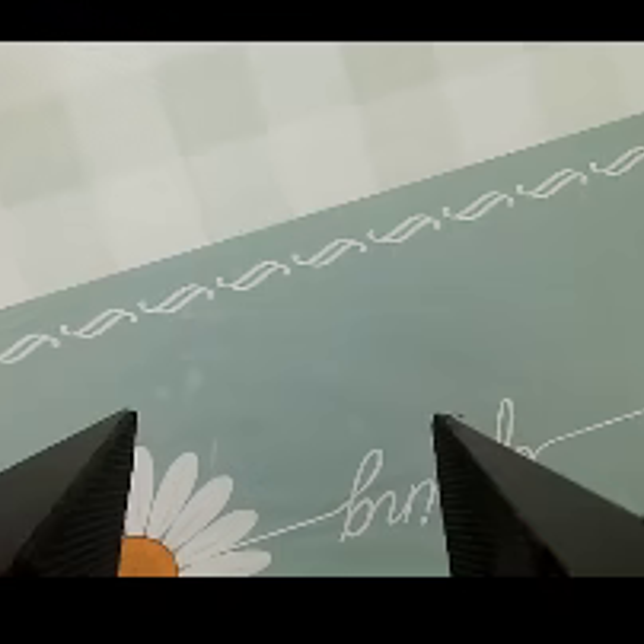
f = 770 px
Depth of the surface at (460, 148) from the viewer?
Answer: About 346 millimetres.
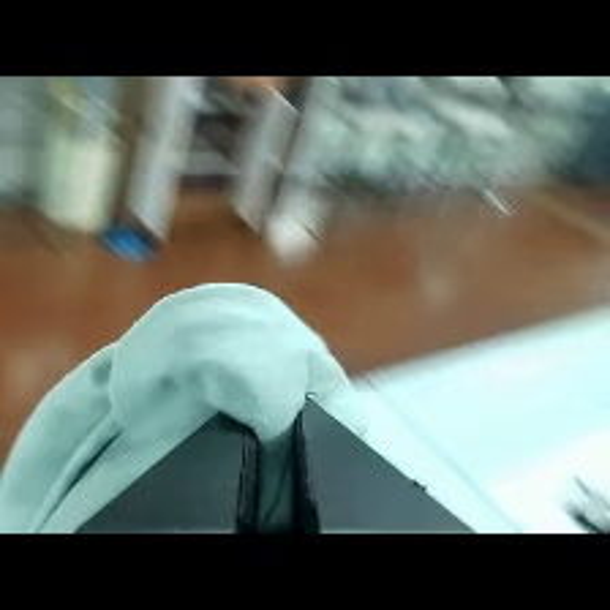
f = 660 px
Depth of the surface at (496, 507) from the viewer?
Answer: About 972 millimetres.
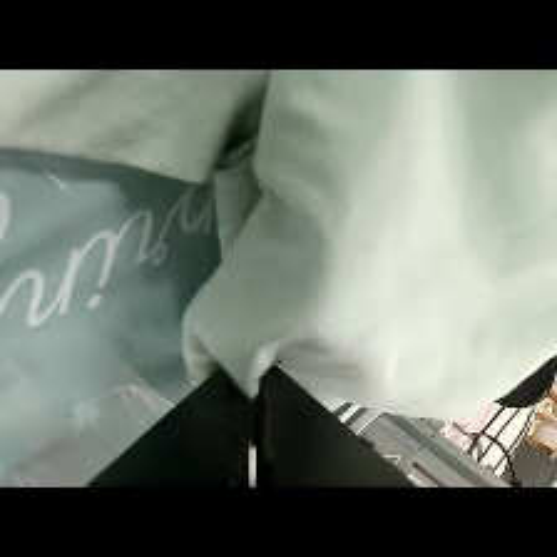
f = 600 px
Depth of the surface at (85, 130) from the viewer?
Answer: About 120 millimetres.
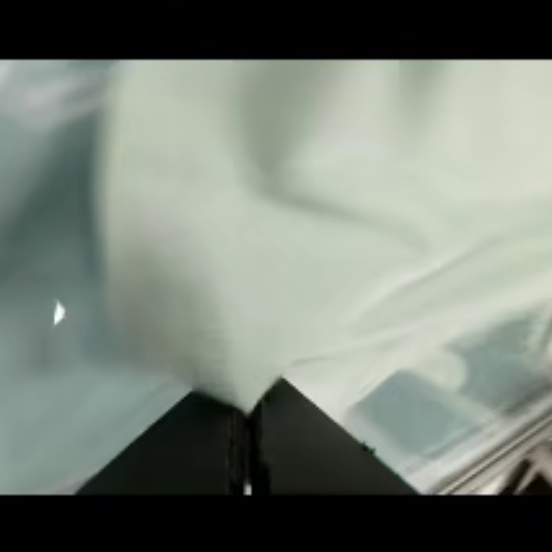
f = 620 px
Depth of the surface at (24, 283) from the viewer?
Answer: About 155 millimetres.
